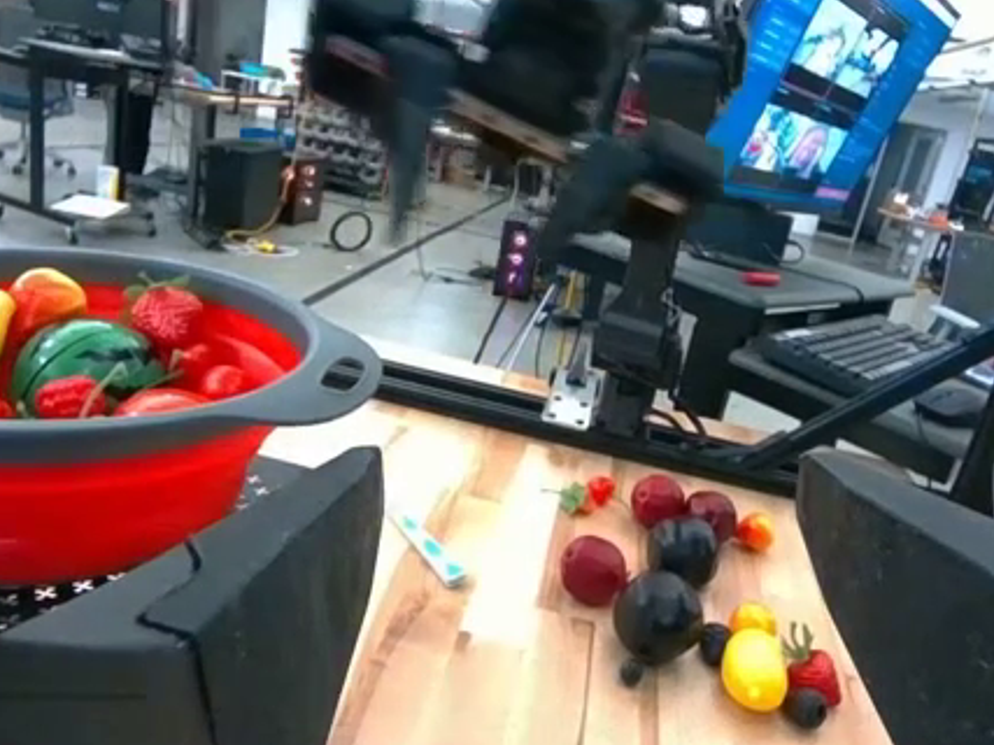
Suppose another picture is butted against this photo's left edge. Is the berry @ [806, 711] nearer that shared border than the opposite edge? Answer in JSON.
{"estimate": "no"}

After a quarter turn to the right, which edge would the berry be closer to, the bottom or top? Answer in JSON.
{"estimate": "bottom"}

